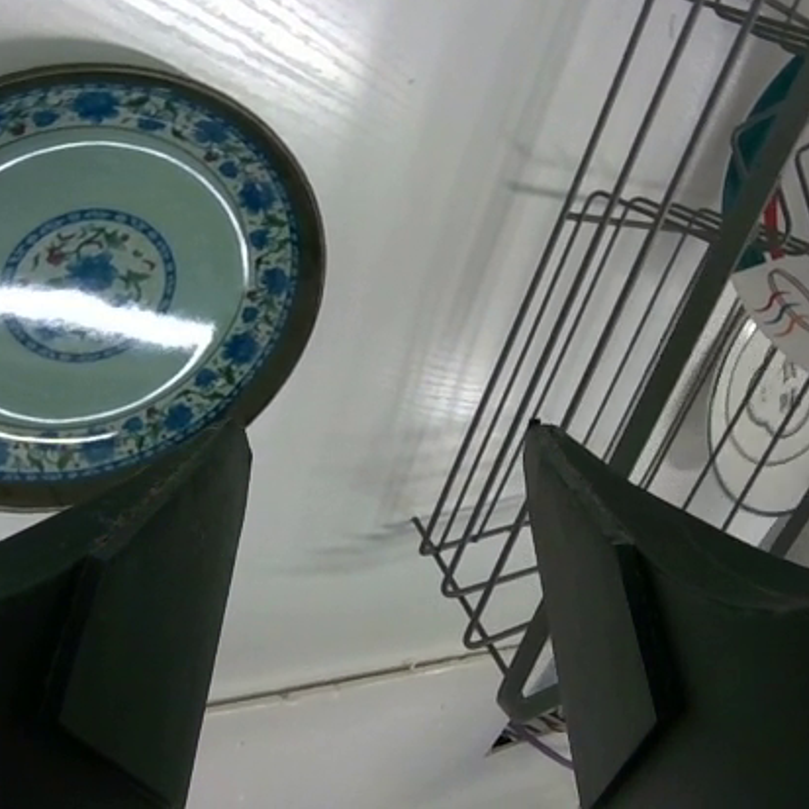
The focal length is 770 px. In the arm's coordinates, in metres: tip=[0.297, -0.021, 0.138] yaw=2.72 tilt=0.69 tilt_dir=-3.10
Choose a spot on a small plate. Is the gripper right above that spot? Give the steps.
Small plate: pixel (67, 271)
Where the gripper would land: (140, 212)
Error right in the picture ~ -0.025 m
Error up in the picture ~ -0.013 m
Picture right, in the arm's axes = (cos(yaw), sin(yaw)) = (cos(2.72), sin(2.72)) = (-0.912, 0.409)
Picture up, in the arm's axes = (-sin(yaw), cos(yaw)) = (-0.409, -0.912)
Move = error right * picture right + error up * picture up = -0.025 * (-0.912, 0.409) + (-0.013) * (-0.409, -0.912) = (0.028, 0.002) m
New position = tip + move = (0.297, -0.021) + (0.028, 0.002) = (0.325, -0.019) m
Length of the move = sqrt(0.028**2 + 0.002**2) = 0.028 m
Lined up (within 0.02 m)? 0.028 >= 0.02, so no
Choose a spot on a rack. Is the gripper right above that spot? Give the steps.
Rack: pixel (625, 328)
Where the gripper would land: (140, 212)
Error right in the picture ~ 0.258 m
Error up in the picture ~ -0.144 m
Picture right, in the arm's axes = (cos(yaw), sin(yaw)) = (cos(2.72), sin(2.72)) = (-0.912, 0.409)
Picture up, in the arm's axes = (-sin(yaw), cos(yaw)) = (-0.409, -0.912)
Move = error right * picture right + error up * picture up = 0.258 * (-0.912, 0.409) + (-0.144) * (-0.409, -0.912) = (-0.176, 0.237) m
New position = tip + move = (0.297, -0.021) + (-0.176, 0.237) = (0.121, 0.216) m
Length of the move = sqrt((-0.176)**2 + 0.237**2) = 0.295 m
Lined up (within 0.02 m)? 0.295 >= 0.02, so no
